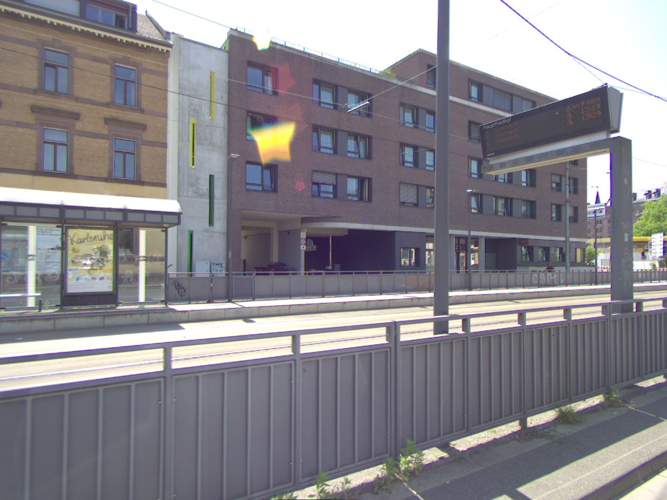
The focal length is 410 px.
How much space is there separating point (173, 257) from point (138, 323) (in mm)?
12568

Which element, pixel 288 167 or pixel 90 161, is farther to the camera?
pixel 288 167

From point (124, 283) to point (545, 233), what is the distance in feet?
125

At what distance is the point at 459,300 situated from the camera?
16667 millimetres

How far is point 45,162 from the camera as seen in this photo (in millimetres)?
19094

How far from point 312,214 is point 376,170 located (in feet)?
19.1

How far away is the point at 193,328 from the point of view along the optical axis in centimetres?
962

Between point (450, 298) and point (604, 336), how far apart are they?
12291 millimetres

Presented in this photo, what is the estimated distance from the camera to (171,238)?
21.8m

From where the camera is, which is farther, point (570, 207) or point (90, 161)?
point (570, 207)

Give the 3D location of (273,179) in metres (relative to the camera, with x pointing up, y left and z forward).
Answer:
(4.23, 3.78, 25.51)

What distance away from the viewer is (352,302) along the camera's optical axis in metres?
13.7

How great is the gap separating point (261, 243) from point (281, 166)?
10146mm

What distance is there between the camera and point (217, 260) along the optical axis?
22.5 m

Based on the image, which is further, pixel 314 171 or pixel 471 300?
pixel 314 171

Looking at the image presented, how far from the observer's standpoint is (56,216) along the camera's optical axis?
9377 mm

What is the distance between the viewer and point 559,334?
3821mm

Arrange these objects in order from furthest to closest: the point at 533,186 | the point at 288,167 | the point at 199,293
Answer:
the point at 533,186 → the point at 288,167 → the point at 199,293

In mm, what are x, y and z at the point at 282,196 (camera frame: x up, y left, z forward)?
(3170, 3198, 25442)

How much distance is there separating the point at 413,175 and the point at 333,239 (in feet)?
30.9

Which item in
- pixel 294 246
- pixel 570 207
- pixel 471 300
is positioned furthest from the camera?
pixel 570 207

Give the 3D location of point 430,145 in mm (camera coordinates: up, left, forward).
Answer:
(743, -713, 3079)

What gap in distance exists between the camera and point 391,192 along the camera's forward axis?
30.5m
